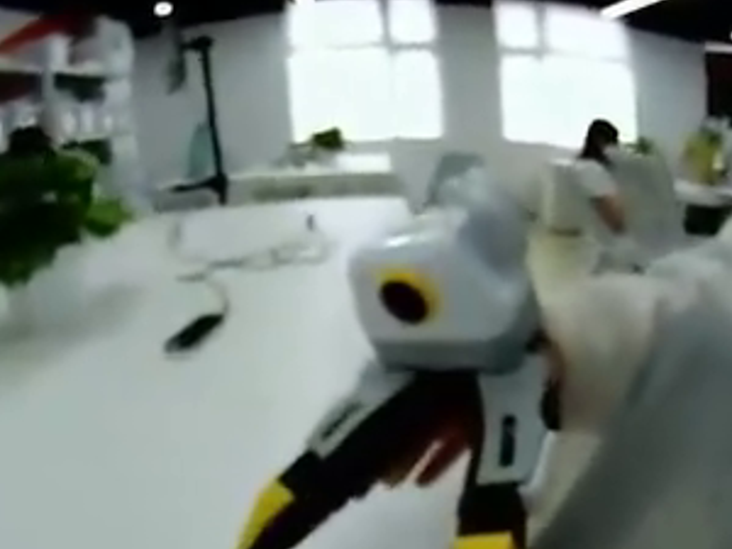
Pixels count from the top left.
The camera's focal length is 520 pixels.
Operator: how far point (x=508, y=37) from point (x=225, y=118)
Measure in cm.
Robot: 304.0cm
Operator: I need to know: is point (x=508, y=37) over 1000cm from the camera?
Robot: no
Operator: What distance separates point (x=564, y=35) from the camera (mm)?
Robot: 4801mm
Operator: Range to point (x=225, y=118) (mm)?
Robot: 5132mm
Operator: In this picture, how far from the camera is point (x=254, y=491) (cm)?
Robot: 34.8cm
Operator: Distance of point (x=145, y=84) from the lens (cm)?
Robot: 481.0cm
